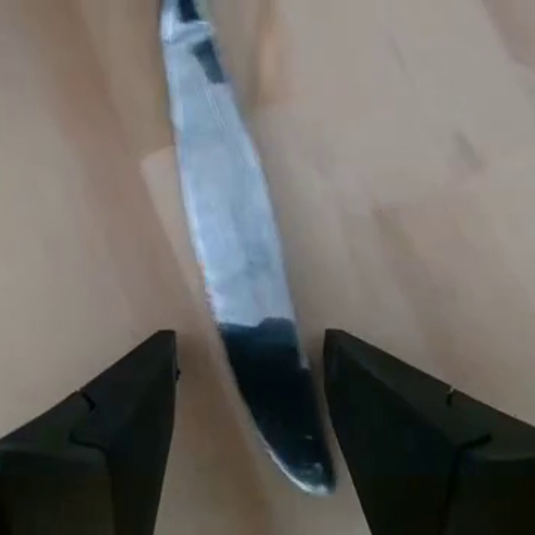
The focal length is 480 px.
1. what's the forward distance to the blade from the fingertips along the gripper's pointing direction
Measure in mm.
7mm
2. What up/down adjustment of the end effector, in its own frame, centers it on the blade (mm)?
up: 31mm
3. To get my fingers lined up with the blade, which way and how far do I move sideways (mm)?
left: 6mm
